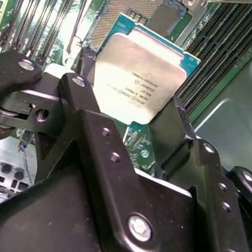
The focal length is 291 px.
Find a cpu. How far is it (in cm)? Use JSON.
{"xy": [143, 72], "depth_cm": 13.9}
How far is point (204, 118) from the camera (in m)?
0.24
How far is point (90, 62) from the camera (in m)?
0.14
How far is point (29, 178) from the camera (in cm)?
32.0
